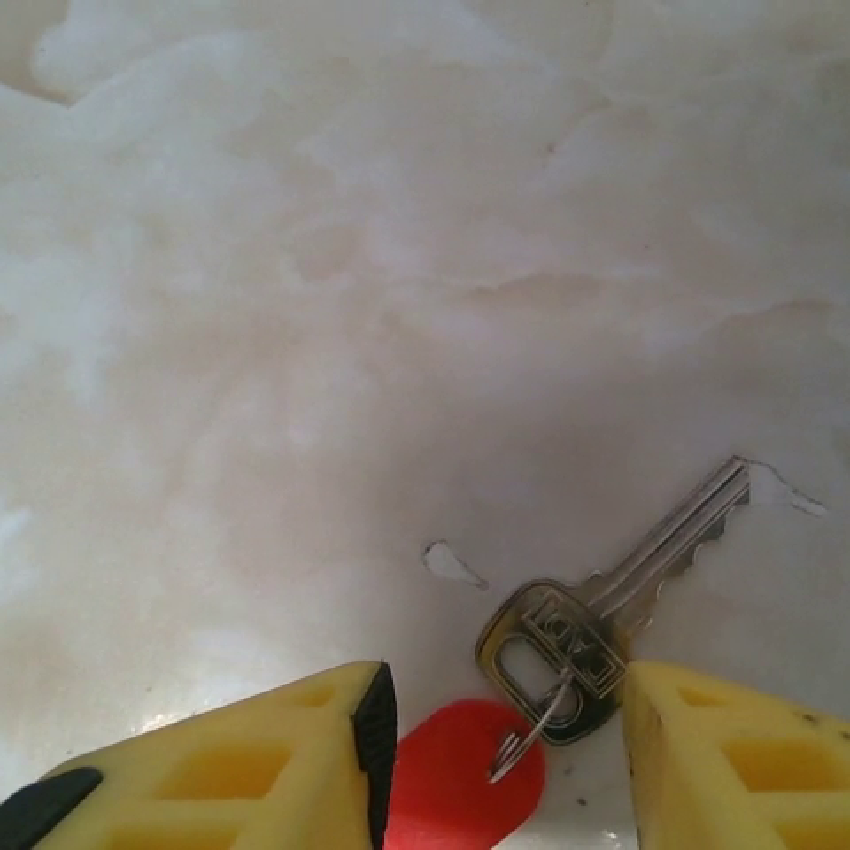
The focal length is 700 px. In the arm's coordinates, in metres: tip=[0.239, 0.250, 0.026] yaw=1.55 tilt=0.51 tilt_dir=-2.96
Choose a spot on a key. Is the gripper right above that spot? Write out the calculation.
Key: pixel (606, 606)
Spot straight below the gripper: (519, 659)
Gap right in the picture ~ 0.014 m
Gap up in the picture ~ 0.009 m
Picture right, in the arm's axes = (cos(yaw), sin(yaw)) = (cos(1.55), sin(1.55)) = (0.021, 1.000)
Picture up, in the arm's axes = (-sin(yaw), cos(yaw)) = (-1.000, 0.021)
Move = gap right * picture right + gap up * picture up = 0.014 * (0.021, 1.000) + 0.009 * (-1.000, 0.021) = (-0.009, 0.014) m
Target = tip + move = (0.239, 0.250) + (-0.009, 0.014) = (0.230, 0.264) m
Length of the move = sqrt((-0.009)**2 + 0.014**2) = 0.017 m
Lined up (within 0.02 m)? 0.017 < 0.02, so yes
